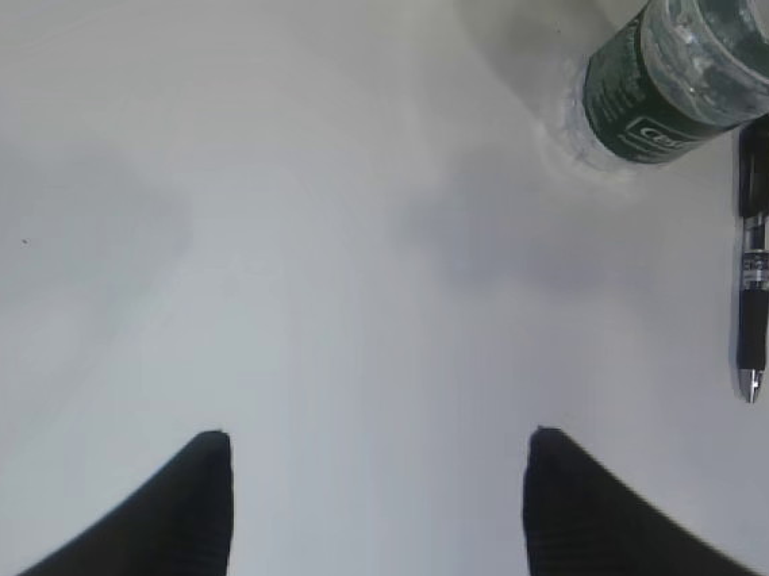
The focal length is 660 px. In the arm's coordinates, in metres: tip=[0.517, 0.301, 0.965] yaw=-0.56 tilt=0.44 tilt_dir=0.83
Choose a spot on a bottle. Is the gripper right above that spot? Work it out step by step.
Bottle: pixel (684, 75)
Going straight down, the gripper lands at: (337, 396)
Offset right in the image: about 0.116 m
Offset up in the image: about 0.119 m
Image right, in the arm's axes = (cos(yaw), sin(yaw)) = (cos(-0.56), sin(-0.56)) = (0.847, -0.531)
Image up, in the arm's axes = (-sin(yaw), cos(yaw)) = (0.531, 0.847)
Move = offset right * image right + offset up * image up = 0.116 * (0.847, -0.531) + 0.119 * (0.531, 0.847) = (0.161, 0.039) m
Goal = tip + move = (0.517, 0.301) + (0.161, 0.039) = (0.678, 0.340) m
Distance to move = sqrt(0.161^2 + 0.039^2) = 0.166 m
Lined up (within 0.02 m)? 0.166 >= 0.02, so no
